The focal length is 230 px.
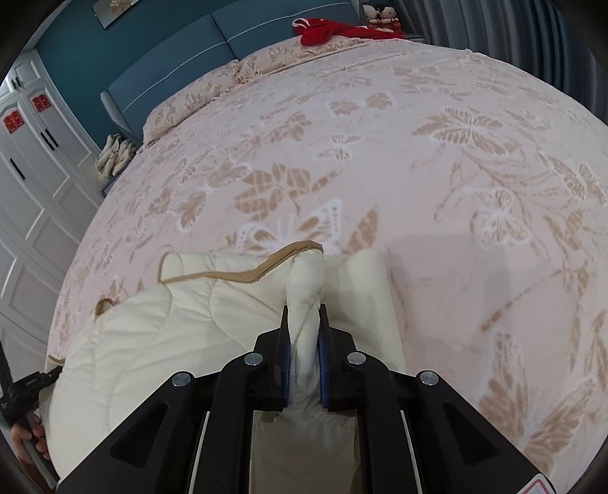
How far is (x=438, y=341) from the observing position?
115mm

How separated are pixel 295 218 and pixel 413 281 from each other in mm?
121

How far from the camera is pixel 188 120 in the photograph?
35.50 inches

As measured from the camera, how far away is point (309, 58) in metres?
0.869

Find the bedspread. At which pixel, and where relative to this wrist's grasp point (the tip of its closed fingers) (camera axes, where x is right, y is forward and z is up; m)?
(456,189), offset (0.131, 0.041, 0.094)

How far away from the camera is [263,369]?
72mm

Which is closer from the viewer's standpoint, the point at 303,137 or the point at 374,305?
the point at 374,305

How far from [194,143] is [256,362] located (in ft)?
2.161

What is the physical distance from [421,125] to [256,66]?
109.7 cm

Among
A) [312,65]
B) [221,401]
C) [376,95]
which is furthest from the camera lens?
[312,65]

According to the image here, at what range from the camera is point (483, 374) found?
9.2 centimetres

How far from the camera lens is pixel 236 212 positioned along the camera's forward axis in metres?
0.260

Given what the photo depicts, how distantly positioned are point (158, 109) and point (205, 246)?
1296mm

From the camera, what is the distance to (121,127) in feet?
3.692

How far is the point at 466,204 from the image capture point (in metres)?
0.158

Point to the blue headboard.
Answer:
[189,49]

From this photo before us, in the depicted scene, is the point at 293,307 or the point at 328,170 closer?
the point at 293,307

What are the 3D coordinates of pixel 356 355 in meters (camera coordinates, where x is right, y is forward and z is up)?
(0.018, 0.076, -0.035)

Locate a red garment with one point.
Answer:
[330, 30]

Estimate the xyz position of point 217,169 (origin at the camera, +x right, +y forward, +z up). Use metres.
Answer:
(-0.149, 0.362, 0.147)

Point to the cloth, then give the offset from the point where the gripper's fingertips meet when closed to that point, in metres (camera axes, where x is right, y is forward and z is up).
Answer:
(171, 334), offset (-0.112, 0.035, -0.029)
